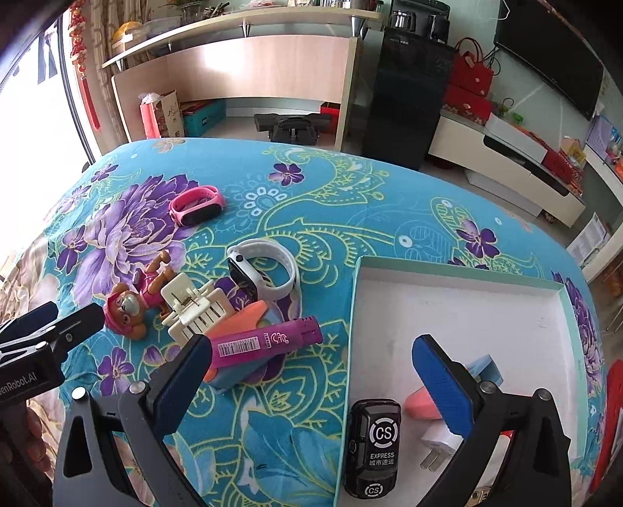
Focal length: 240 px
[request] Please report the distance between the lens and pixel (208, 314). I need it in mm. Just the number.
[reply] 155
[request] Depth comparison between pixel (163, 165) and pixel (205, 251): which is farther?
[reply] pixel (163, 165)
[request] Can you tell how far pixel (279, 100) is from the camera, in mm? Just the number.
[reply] 1245
